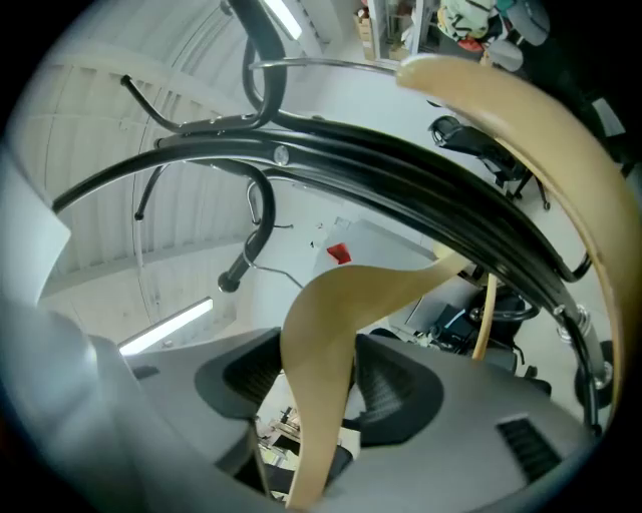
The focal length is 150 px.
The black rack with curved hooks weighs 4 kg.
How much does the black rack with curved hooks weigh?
The black rack weighs 4 kg.

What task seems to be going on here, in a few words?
Handling hangers on a coat rack

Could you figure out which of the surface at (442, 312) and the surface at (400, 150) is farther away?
The surface at (442, 312), I'd say.

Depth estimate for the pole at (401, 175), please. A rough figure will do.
Roughly 3 inches from the viewpoint.

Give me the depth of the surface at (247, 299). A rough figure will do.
The camera is 94 inches from the surface at (247, 299).

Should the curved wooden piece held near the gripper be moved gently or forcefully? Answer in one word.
Gently

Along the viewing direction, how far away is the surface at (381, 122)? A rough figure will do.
Roughly 45 inches from the viewpoint.

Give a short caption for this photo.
Fisheye view of a black coat rack

